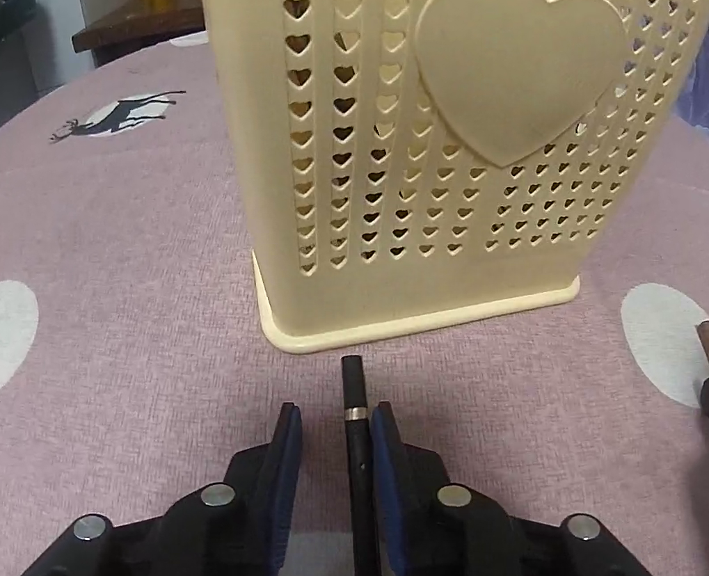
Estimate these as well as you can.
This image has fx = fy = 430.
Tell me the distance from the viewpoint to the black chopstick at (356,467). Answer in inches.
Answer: 4.5 inches.
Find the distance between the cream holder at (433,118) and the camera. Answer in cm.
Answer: 8.8 centimeters.
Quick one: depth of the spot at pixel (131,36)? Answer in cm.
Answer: 56.5 centimeters.
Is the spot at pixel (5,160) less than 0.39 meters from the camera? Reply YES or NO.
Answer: YES.
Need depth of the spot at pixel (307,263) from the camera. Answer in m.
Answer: 0.117 meters.
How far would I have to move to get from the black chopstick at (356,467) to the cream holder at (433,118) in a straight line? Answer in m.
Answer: 0.094 meters.
